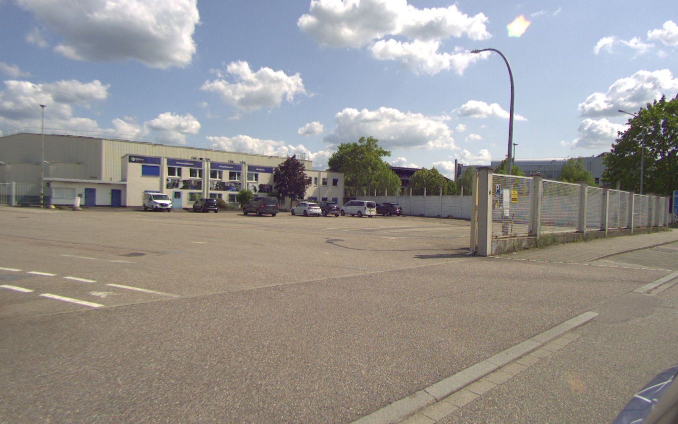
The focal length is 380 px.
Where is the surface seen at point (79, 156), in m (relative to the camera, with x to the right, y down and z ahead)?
(-38.31, -7.92, 56.29)

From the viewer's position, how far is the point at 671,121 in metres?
36.0

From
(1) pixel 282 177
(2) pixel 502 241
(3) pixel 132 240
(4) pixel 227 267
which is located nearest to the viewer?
(4) pixel 227 267

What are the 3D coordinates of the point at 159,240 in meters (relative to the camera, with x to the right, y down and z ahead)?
(-6.32, 0.97, 13.43)

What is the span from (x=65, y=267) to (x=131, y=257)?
1.93 m

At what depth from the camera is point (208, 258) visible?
981 cm

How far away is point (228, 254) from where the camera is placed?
34.7 ft

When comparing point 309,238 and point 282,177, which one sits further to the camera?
point 282,177

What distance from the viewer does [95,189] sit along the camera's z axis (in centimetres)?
4395

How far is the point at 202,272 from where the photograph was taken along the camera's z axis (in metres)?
7.52

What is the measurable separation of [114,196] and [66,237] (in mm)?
35608

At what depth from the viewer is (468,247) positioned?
12.9 meters

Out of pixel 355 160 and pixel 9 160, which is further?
pixel 9 160

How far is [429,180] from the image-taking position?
65728 millimetres

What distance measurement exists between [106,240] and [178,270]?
24.8 feet

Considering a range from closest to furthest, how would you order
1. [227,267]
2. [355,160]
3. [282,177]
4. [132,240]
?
[227,267] → [132,240] → [282,177] → [355,160]

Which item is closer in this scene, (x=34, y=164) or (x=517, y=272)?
(x=517, y=272)

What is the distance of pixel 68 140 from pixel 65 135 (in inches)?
40.0

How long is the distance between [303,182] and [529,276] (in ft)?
155

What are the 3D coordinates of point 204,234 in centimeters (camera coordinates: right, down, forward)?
(-544, 90, 1544)

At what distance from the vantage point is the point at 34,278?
6522 mm

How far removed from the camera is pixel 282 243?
13.3m

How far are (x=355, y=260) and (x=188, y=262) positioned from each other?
4.06 m
